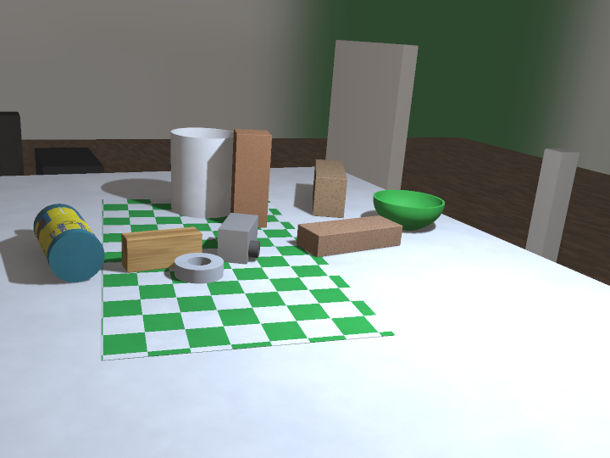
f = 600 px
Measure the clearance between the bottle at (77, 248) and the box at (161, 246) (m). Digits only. 0.031
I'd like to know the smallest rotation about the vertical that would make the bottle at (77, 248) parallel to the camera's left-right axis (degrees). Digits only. 60
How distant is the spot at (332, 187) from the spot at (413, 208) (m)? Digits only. 0.162
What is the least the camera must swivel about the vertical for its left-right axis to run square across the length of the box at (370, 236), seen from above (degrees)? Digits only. 57
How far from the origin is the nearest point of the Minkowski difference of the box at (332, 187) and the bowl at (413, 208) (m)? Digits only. 0.051
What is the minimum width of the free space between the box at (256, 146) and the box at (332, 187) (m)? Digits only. 0.101
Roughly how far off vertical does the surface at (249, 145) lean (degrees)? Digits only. 0
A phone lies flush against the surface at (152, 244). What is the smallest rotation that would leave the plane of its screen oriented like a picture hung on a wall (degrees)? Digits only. 0
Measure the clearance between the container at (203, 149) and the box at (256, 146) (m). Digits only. 0.011
